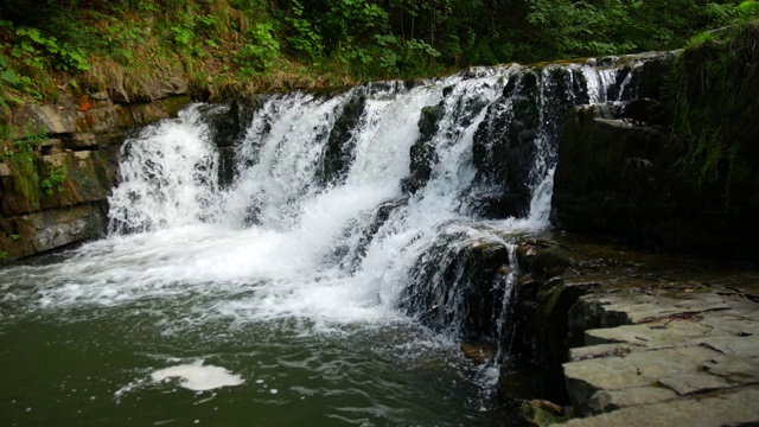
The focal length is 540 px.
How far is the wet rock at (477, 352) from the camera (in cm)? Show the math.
Edges: (461, 349), (495, 353)
Actual span ≈ 31.9 cm
Apparent span = √((495 − 461)² + (353 − 349)²) = 34 px
Depth = focal length × actual span ÷ apparent span = 540 × 31.9 ÷ 34 = 506.6 cm
